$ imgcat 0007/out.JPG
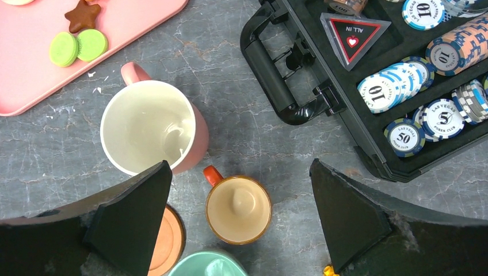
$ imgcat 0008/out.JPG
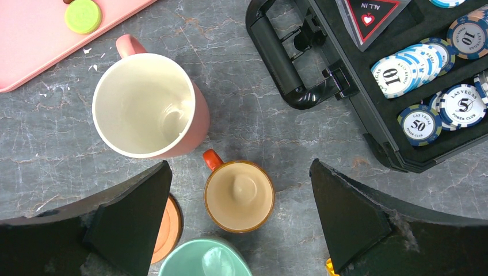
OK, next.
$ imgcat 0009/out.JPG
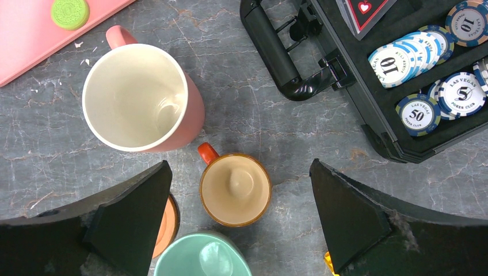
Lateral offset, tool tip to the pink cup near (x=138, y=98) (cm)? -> 9.9 cm to the left.
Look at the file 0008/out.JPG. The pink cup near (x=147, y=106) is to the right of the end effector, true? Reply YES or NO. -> NO.
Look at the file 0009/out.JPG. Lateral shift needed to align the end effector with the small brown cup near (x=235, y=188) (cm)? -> 0.7 cm to the left.
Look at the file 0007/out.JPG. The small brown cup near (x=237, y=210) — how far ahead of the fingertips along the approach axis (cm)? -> 3.5 cm.
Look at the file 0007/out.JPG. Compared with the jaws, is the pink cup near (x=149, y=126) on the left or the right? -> Left.
